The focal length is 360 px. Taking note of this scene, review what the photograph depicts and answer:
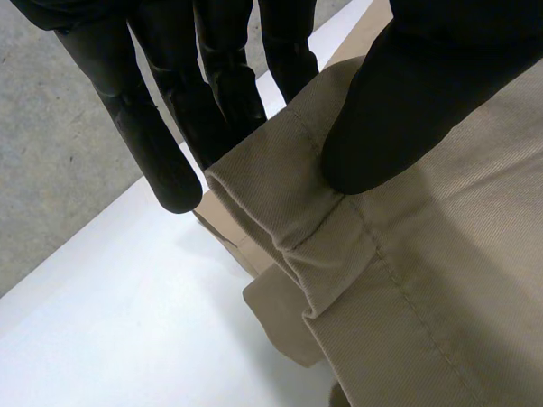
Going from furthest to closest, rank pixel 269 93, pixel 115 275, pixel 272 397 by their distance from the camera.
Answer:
pixel 269 93 > pixel 115 275 > pixel 272 397

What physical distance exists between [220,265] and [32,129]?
383 millimetres

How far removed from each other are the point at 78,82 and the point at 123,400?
47.5 cm

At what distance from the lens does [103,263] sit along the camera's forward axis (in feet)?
1.773

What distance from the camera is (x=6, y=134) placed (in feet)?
1.774

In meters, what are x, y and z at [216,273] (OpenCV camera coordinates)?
(-0.070, 0.089, 0.446)

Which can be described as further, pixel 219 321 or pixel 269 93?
pixel 269 93

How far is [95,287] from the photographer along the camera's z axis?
1.687ft

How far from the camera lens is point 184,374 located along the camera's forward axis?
1.229 ft

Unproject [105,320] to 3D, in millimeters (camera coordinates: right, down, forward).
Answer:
(-219, 156, 466)

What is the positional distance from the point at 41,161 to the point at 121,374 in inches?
14.68

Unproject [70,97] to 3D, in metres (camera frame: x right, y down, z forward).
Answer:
(-0.324, -0.171, 0.570)

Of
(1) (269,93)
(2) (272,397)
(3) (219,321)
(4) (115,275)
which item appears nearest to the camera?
(2) (272,397)

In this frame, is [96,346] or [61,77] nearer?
[96,346]

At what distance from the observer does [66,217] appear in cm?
61.1

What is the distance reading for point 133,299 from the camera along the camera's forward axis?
18.61 inches

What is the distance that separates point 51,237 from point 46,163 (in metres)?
0.129

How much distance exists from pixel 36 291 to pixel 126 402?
0.962 feet

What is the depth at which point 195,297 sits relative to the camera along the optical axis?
1.427 ft

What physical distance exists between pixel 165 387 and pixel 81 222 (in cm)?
37.2

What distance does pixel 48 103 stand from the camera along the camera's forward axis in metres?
0.557

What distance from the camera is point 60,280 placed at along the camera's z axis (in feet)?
1.825

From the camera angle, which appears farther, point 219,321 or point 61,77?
point 61,77
